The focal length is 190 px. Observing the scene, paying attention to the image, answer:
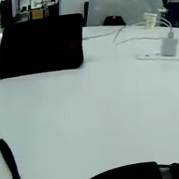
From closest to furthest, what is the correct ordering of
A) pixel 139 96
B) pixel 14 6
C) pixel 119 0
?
pixel 139 96 < pixel 119 0 < pixel 14 6

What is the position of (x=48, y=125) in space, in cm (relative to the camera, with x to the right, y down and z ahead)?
(-6.0, 4.9, 25.9)

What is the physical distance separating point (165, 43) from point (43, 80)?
1.061 feet

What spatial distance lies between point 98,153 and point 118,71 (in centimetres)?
23.7

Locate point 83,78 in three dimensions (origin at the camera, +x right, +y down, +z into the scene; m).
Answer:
(-0.012, -0.022, 0.387)

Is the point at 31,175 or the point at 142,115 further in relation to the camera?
the point at 142,115

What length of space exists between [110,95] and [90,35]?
21.30 inches

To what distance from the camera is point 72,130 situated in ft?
0.801

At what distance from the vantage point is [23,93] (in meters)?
0.362

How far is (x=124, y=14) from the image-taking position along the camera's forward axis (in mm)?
1095

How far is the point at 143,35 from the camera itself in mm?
760

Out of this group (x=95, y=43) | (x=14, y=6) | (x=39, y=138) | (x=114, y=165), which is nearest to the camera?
(x=114, y=165)

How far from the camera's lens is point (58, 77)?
0.408 m

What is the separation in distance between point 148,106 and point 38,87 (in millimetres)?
225

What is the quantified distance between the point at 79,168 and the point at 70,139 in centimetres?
5.0

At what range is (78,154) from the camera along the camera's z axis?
0.204 m

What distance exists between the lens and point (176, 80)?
34.6 centimetres

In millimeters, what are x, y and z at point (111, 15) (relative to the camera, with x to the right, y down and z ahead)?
(113, -464, 1105)

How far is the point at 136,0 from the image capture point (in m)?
1.069

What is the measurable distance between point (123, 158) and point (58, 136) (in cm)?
9.2

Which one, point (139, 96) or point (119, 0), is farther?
point (119, 0)

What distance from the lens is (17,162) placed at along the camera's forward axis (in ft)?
0.662

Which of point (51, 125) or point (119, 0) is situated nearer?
point (51, 125)
